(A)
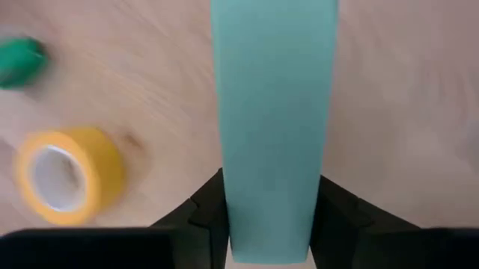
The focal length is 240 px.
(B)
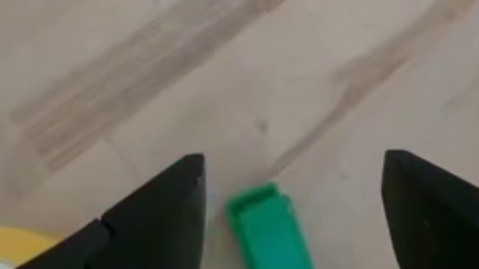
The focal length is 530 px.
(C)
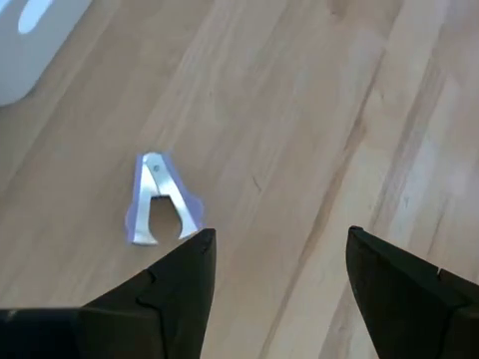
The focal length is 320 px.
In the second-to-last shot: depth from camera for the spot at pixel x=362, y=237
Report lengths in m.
0.179
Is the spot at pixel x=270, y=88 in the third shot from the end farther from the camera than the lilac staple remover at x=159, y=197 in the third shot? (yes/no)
no
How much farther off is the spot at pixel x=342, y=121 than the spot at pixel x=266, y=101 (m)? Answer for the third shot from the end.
0.067
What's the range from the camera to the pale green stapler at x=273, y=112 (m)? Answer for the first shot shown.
0.065
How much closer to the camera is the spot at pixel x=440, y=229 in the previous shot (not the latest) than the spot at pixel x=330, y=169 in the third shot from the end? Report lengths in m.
0.054
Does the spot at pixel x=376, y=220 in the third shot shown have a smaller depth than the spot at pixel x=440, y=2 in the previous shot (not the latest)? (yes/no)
no
